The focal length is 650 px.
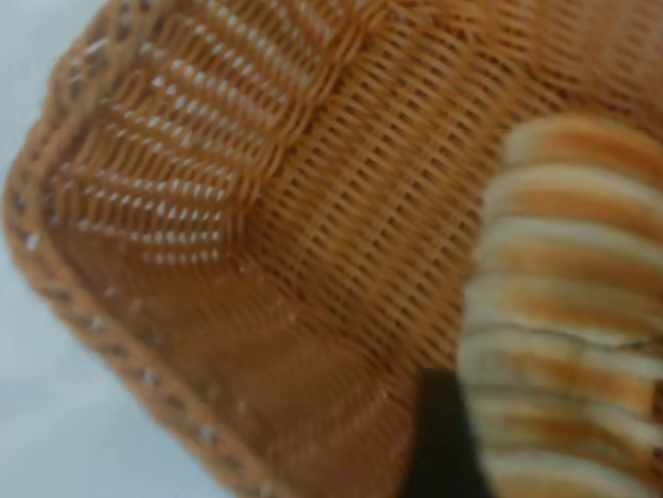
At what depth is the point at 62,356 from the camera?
1.027 feet

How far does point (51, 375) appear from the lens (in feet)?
1.029

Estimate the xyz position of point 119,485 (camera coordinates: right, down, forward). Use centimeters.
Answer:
(-9.5, 10.6, 29.1)

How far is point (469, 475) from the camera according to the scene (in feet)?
0.294

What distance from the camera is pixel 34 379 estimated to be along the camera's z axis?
0.317 meters

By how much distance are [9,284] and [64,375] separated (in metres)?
0.059

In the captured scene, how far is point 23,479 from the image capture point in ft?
1.017

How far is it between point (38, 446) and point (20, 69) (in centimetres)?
19.2

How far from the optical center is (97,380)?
11.95 inches

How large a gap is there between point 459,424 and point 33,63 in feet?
1.048

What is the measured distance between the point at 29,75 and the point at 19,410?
17.1 centimetres

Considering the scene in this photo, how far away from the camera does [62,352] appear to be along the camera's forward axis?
31.3 cm

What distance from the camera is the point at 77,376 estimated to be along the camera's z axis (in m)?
0.308

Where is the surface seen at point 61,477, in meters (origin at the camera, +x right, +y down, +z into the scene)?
(-0.126, 0.107, 0.303)

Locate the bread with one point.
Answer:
(573, 312)
